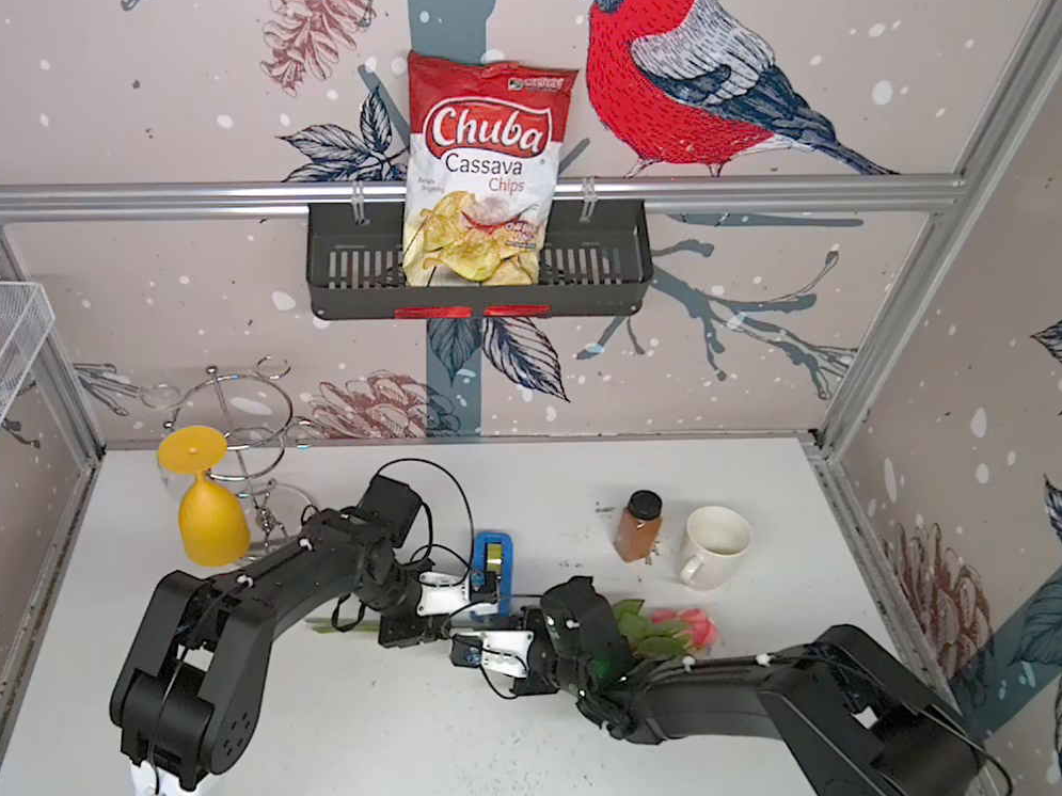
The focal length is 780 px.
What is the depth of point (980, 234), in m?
0.957
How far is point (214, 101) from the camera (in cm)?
88.5
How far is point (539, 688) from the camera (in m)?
0.887
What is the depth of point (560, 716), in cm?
92.1
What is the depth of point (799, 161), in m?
0.943
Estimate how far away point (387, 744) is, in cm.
91.5
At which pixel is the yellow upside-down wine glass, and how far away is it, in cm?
(215, 521), 93.2 cm
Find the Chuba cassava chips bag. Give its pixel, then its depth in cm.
(481, 140), 84.4 cm
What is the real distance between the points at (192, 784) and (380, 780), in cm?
36.3
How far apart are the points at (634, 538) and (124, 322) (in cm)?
78.2
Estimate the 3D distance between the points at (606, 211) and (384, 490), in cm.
44.1
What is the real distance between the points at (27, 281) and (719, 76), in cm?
90.2
